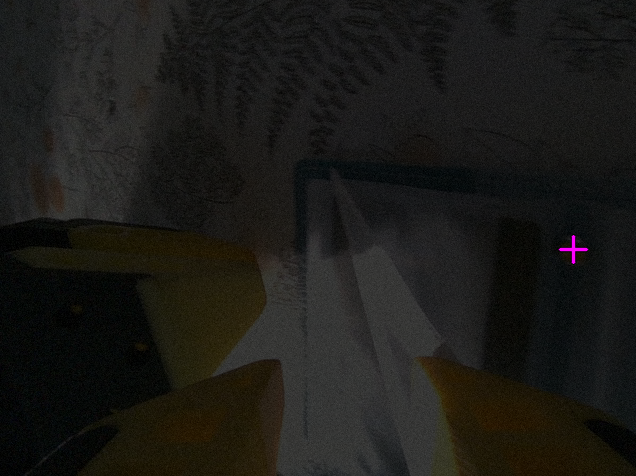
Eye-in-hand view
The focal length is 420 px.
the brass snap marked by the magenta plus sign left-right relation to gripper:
right
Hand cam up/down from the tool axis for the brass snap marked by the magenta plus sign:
up
